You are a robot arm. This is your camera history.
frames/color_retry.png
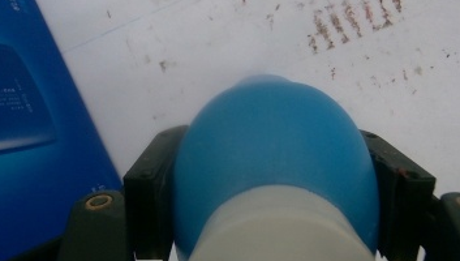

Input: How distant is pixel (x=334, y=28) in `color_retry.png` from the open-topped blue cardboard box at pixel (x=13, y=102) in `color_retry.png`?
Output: ~20.4 cm
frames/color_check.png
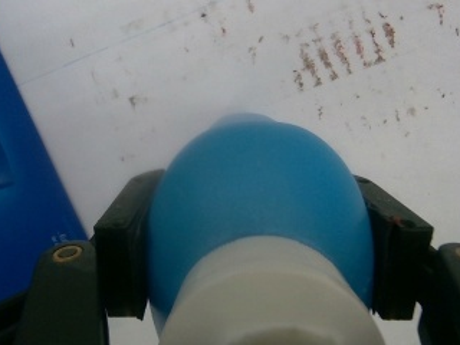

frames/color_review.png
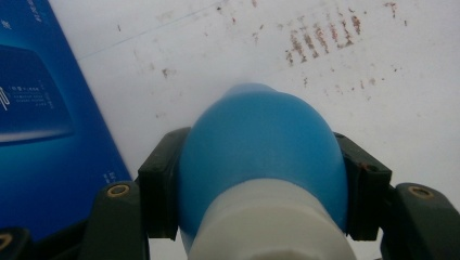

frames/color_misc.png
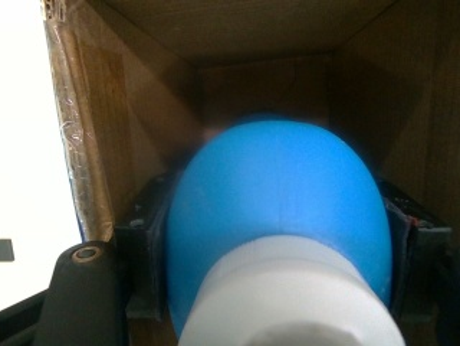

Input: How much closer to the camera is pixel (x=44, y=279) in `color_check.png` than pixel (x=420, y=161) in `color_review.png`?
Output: 15.1 cm
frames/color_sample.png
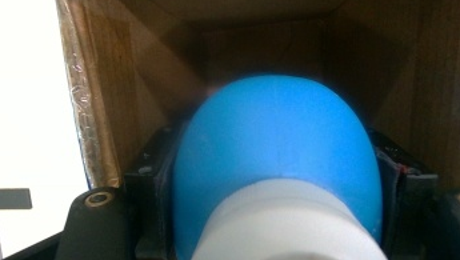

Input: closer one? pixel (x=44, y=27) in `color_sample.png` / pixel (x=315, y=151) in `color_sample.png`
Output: Pixel (x=315, y=151) in `color_sample.png`
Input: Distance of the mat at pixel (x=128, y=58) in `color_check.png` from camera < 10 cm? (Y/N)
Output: N
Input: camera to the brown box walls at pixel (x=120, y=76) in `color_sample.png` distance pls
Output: ~7.4 cm
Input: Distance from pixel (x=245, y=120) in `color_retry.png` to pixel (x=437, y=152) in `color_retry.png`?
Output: ~18.3 cm
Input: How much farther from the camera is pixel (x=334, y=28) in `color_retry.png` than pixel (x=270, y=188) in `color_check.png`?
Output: 11.3 cm
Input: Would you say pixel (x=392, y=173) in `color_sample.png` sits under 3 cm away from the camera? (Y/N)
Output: N
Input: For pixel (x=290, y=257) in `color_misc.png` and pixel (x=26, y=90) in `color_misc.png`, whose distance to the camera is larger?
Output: Pixel (x=26, y=90) in `color_misc.png`
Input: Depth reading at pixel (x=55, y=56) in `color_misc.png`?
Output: ~7.0 cm
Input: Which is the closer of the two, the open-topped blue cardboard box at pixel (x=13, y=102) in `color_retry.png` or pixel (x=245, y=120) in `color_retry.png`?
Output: Pixel (x=245, y=120) in `color_retry.png`
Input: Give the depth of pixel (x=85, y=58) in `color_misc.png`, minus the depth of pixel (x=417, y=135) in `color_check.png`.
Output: -12.6 cm
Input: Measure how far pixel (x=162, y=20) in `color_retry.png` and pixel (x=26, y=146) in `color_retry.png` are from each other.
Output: ~11.6 cm
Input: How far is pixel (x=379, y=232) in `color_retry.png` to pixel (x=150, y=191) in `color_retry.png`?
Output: ~6.8 cm
